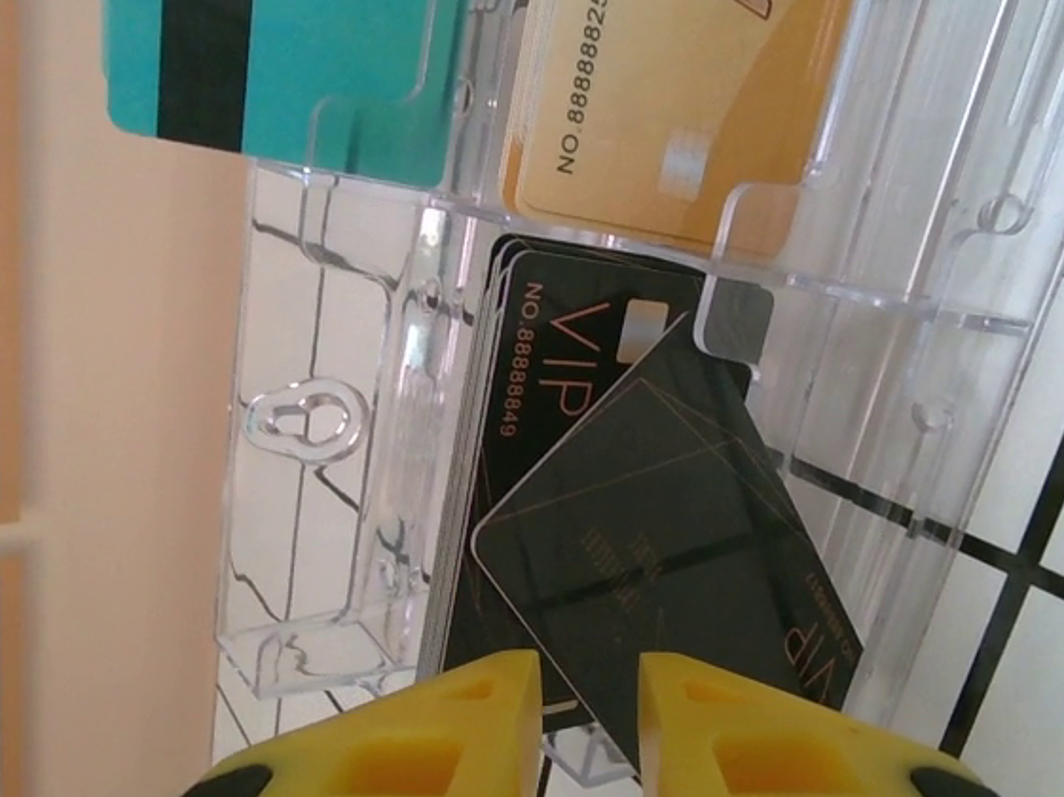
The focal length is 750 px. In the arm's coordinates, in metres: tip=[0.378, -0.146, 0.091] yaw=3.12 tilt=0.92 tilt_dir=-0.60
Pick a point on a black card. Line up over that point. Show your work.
Black card: at (568, 376)
Spot straight below the gripper: (896, 583)
Error right in the picture ~ -0.024 m
Error up in the picture ~ 0.040 m
Picture right, in the arm's axes = (cos(yaw), sin(yaw)) = (cos(3.12), sin(3.12)) = (-1.000, 0.022)
Picture up, in the arm's axes = (-sin(yaw), cos(yaw)) = (-0.022, -1.000)
Move = error right * picture right + error up * picture up = -0.024 * (-1.000, 0.022) + 0.040 * (-0.022, -1.000) = (0.023, -0.041) m
Goal = tip + move = (0.378, -0.146) + (0.023, -0.041) = (0.401, -0.187) m
Distance to move = sqrt(0.023**2 + (-0.041)**2) = 0.047 m
Already lined up (within 0.02 m)? 0.047 >= 0.02, so no
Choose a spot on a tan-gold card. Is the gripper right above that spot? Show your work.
Tan-gold card: at (678, 107)
Spot straight below the gripper: (896, 583)
Error right in the picture ~ -0.008 m
Error up in the picture ~ 0.081 m
Picture right, in the arm's axes = (cos(yaw), sin(yaw)) = (cos(3.12), sin(3.12)) = (-1.000, 0.022)
Picture up, in the arm's axes = (-sin(yaw), cos(yaw)) = (-0.022, -1.000)
Move = error right * picture right + error up * picture up = -0.008 * (-1.000, 0.022) + 0.081 * (-0.022, -1.000) = (0.006, -0.081) m
Goal = tip + move = (0.378, -0.146) + (0.006, -0.081) = (0.384, -0.227) m
Distance to move = sqrt(0.006**2 + (-0.081)**2) = 0.081 m
Lined up (within 0.02 m)? 0.081 >= 0.02, so no
